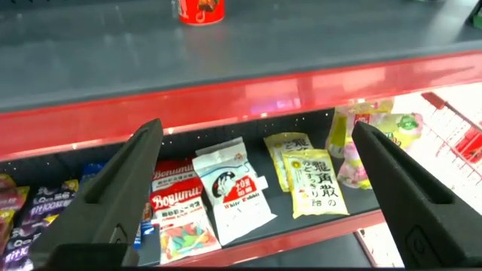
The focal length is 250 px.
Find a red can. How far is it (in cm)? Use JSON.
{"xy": [201, 12], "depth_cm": 33.1}
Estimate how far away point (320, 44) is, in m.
0.287
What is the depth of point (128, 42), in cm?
30.6
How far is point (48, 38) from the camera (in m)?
0.324
